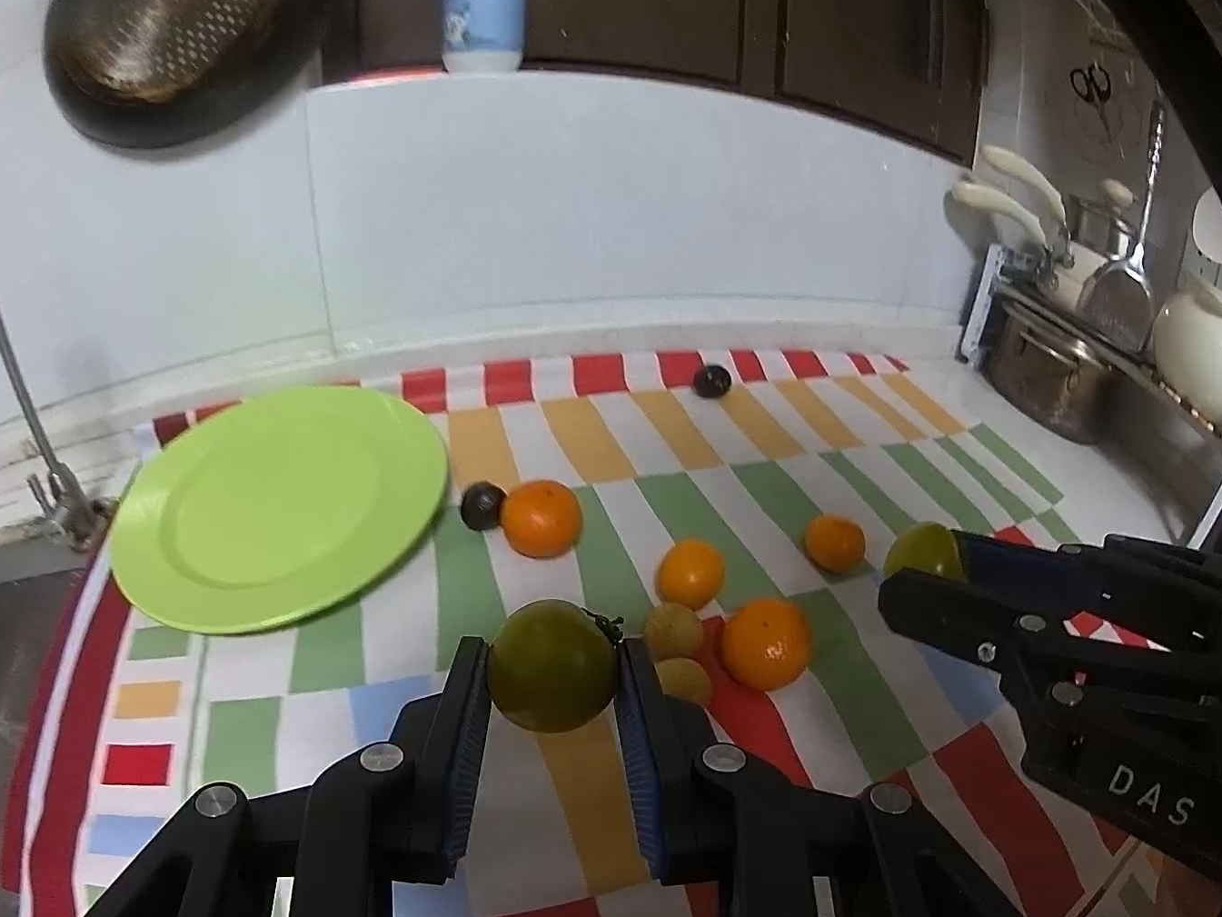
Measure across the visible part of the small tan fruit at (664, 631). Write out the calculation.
Physical size ≈ 2.6 cm
Edge pixels: (642, 635), (701, 626)
Size in the image = √((701 - 642)² + (635 - 626)²) = 60 px
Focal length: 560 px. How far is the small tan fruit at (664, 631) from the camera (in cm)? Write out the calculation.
Distance = focal length · physical size / size in the image = 560 · 2.6 / 60 = 24.3 cm
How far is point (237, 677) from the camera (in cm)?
22.3
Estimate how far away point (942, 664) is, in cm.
22.9
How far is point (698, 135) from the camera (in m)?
0.355
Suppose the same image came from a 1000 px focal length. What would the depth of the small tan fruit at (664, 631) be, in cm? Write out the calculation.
Distance = focal length · physical size / size in the image = 1000 · 2.6 / 60 = 43.3 cm
